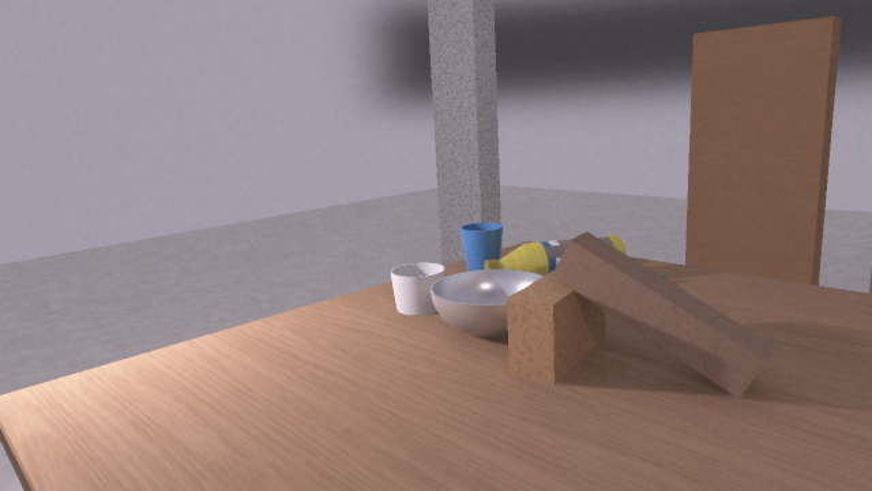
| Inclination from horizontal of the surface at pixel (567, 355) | 90 deg |
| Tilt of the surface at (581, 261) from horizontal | 90 deg |
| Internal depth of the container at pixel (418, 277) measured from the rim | 2 inches |
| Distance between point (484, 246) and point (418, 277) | 6 inches |
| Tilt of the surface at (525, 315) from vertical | 0 deg |
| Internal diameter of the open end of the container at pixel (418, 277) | 3 inches |
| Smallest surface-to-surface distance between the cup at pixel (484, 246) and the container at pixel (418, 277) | 4 inches |
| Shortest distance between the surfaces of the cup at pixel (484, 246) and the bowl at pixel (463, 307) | 5 inches |
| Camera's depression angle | 13 deg |
